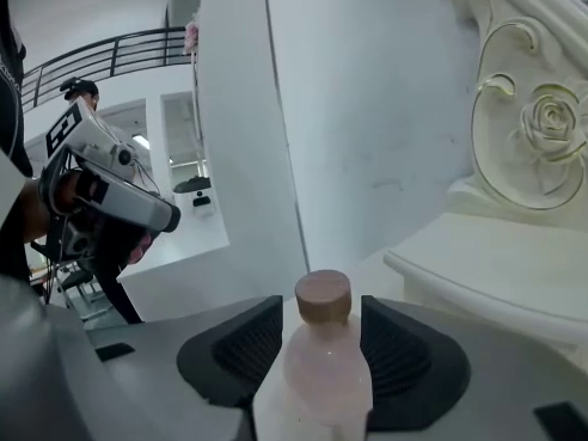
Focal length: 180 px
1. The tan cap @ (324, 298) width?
2.8 centimetres
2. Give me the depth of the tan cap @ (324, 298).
8.6 centimetres
